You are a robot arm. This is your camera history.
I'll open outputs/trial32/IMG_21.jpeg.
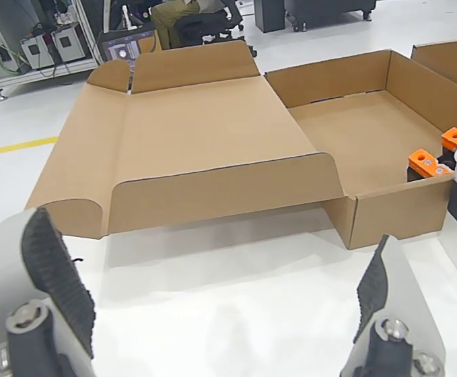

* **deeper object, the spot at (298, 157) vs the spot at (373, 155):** The spot at (373, 155)
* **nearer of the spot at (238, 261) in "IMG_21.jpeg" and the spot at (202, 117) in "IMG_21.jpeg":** The spot at (238, 261) in "IMG_21.jpeg"
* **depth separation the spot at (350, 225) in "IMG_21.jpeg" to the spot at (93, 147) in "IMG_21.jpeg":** 6 centimetres
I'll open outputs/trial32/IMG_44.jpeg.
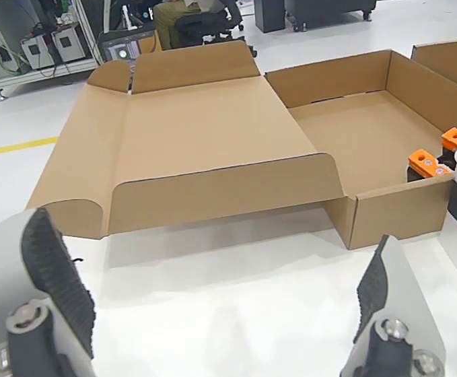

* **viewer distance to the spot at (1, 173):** 197 centimetres
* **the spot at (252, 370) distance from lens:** 24 centimetres
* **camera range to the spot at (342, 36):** 306 centimetres
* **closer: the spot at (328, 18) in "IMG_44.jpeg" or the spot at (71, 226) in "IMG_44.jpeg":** The spot at (71, 226) in "IMG_44.jpeg"
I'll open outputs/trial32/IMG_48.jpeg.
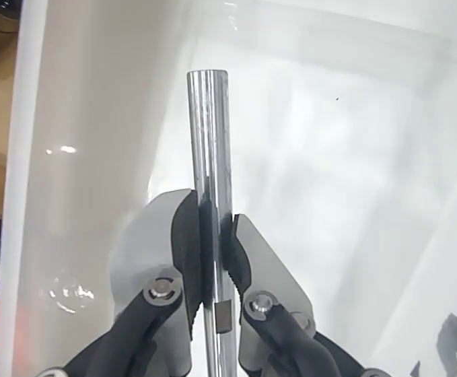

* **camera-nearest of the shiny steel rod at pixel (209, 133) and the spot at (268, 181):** The shiny steel rod at pixel (209, 133)
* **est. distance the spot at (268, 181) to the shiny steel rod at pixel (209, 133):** 9 centimetres
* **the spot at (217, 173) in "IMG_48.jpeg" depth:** 12 centimetres
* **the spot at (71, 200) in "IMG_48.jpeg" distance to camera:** 16 centimetres
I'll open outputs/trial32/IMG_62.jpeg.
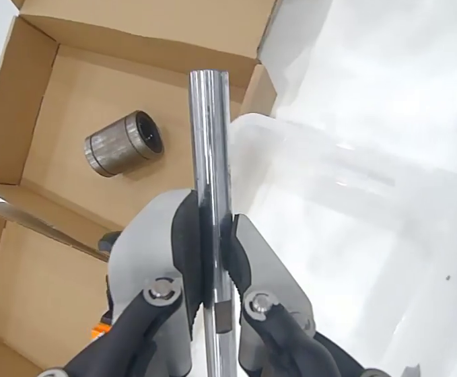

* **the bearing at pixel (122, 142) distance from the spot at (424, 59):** 29 centimetres
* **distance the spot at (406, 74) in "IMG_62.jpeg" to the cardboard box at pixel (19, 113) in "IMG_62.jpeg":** 45 centimetres
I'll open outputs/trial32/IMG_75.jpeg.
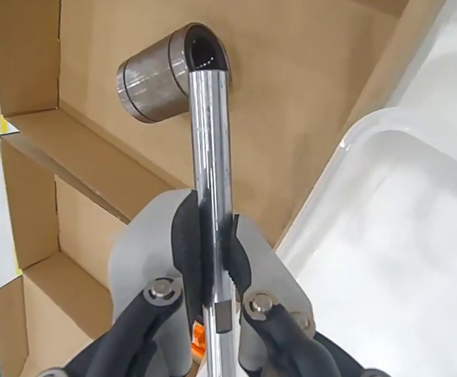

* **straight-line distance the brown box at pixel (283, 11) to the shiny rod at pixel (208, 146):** 14 centimetres
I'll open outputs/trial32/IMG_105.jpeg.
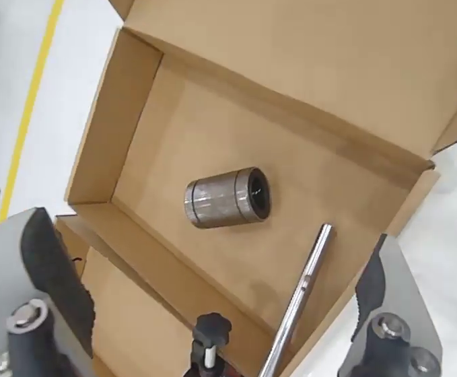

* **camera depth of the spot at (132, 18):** 33 centimetres
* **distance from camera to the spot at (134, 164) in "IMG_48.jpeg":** 21 centimetres
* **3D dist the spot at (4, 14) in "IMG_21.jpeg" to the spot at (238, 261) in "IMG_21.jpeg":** 373 centimetres
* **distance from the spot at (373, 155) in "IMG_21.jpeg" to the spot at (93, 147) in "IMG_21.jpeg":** 34 centimetres
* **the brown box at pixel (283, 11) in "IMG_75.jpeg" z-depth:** 22 centimetres
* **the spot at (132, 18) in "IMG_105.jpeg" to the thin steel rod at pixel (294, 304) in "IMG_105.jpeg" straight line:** 31 centimetres
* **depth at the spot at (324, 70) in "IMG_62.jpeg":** 33 centimetres
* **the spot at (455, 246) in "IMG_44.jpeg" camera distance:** 29 centimetres
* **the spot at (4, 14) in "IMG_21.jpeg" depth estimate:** 293 centimetres
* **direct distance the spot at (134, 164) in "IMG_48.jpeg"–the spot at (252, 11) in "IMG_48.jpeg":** 11 centimetres
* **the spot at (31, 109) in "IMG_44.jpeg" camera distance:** 273 centimetres
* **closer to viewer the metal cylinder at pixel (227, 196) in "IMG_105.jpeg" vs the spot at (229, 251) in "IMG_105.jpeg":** The metal cylinder at pixel (227, 196) in "IMG_105.jpeg"
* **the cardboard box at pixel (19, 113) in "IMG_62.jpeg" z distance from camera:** 41 centimetres
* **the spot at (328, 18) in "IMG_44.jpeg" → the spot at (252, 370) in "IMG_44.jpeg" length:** 380 centimetres
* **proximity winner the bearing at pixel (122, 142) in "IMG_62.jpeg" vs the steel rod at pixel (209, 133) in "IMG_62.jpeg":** The steel rod
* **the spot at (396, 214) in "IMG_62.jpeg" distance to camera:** 29 centimetres
